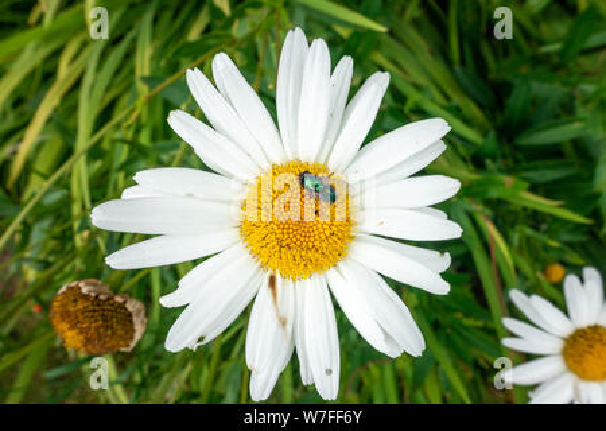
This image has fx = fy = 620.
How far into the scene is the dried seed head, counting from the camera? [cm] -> Approximately 14.2 cm
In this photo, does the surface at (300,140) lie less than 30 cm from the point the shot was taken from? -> Yes
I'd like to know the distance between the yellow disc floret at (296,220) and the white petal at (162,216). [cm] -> Approximately 2.7 cm
